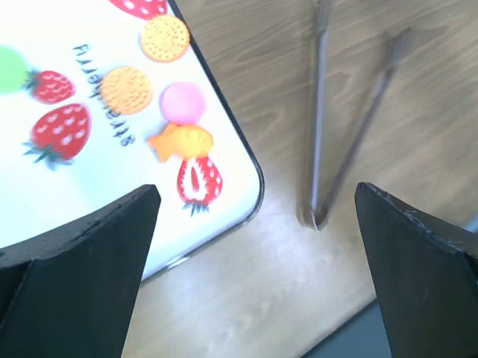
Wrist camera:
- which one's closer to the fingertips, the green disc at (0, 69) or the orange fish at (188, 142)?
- the orange fish
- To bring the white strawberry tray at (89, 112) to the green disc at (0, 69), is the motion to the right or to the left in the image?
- left
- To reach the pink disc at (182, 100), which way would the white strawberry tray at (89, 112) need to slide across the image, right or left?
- right
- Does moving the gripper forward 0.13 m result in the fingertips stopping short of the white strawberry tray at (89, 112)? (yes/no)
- yes
